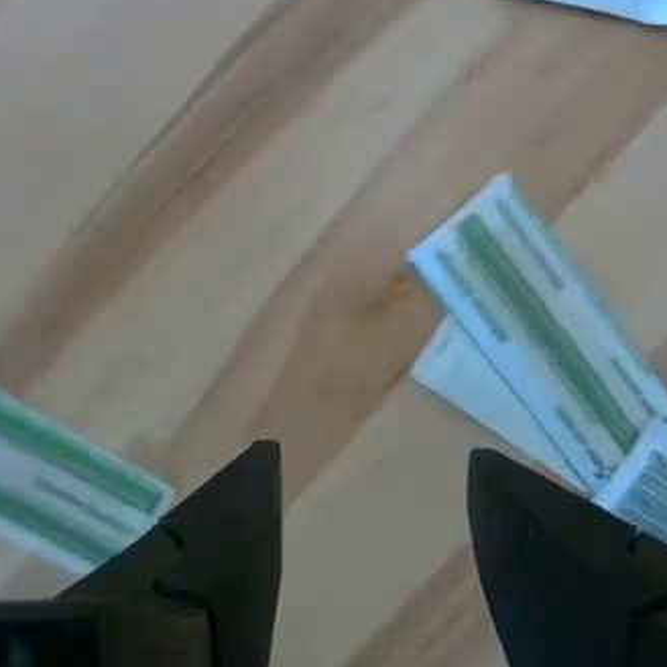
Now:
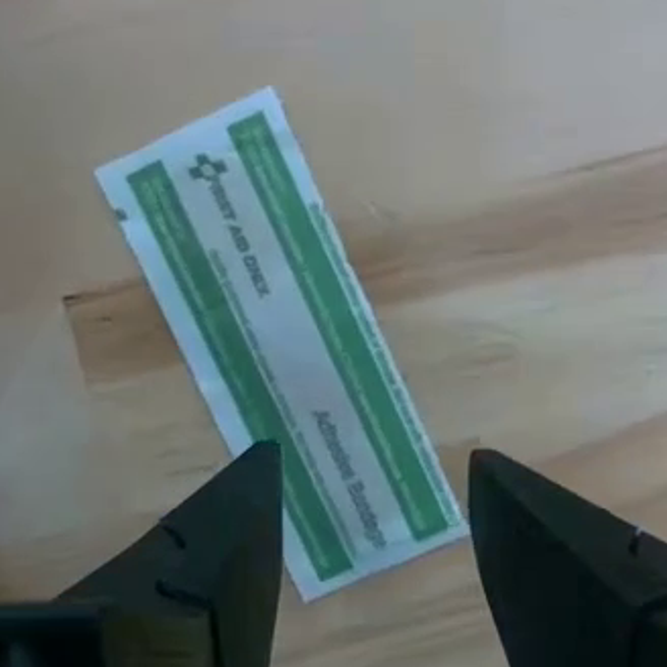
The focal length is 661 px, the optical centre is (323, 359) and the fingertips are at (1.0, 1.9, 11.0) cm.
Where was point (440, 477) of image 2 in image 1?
[134, 470]
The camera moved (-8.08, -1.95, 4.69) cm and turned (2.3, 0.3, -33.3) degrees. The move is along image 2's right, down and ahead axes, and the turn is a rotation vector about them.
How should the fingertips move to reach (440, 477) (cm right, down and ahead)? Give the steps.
Same point in image 1: (134, 470)
Lens distortion: small
Corrected for the turn = (134, 470) rotated by (-2.3, -0.3, 33.3) degrees = (92, 372)
Disparity in x = 92 - 440 = -348 px
Pixels from centre = 92 - 323 = -231 px
Depth = (focal length * move right - pixels from centre * move ahead) / disparity = (661 * (-8.08) - (-231) * 4.69) / (-348) = (-5340.88 - (-1083.39)) / (-348) = -4257.49 / (-348) = 12.2 cm
Right of the camera = (x - centre x) * depth / focal length = (440 - 323) * 12.2 / 661 = 2.2 cm
Down from the camera = (y - centre y) * depth / focal length = (477 - 359) * 12.2 / 661 = 2.2 cm
Offset = (right, down, depth) - fingertips = (2.2, 2.2, 12.2) - (1.0, 1.9, 11.0) = (1.2, 0.3, 1.2) cm
Between the fingers? maybe
